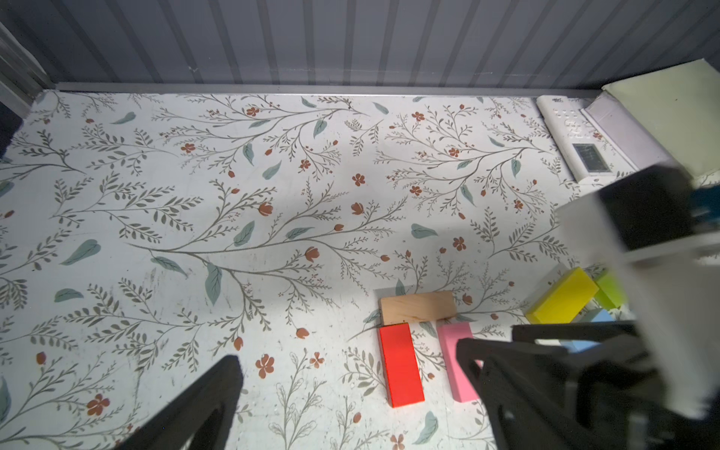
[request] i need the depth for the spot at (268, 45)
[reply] About 358 millimeters.
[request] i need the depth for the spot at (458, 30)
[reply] About 374 millimeters.
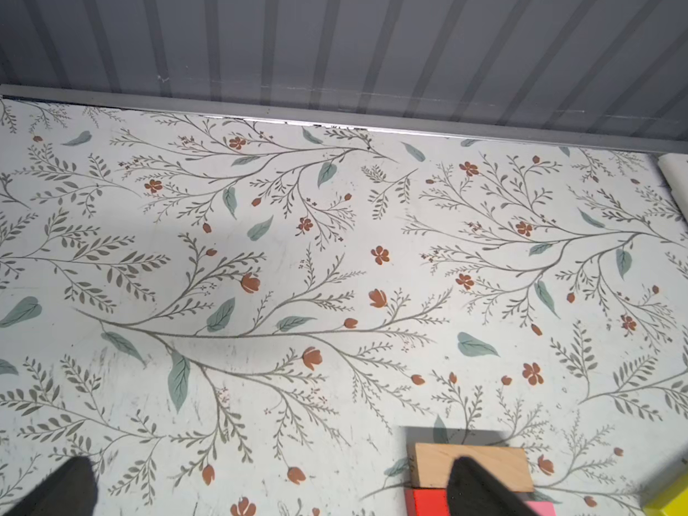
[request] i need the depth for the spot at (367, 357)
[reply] About 293 millimeters.
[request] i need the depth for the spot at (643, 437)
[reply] About 320 millimeters.
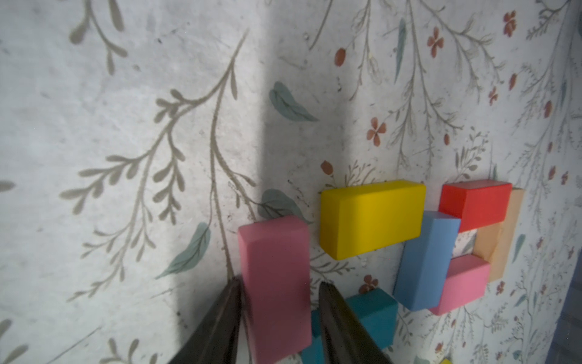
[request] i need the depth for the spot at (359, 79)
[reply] About 102 millimeters.
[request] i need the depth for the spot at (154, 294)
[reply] About 82 millimeters.
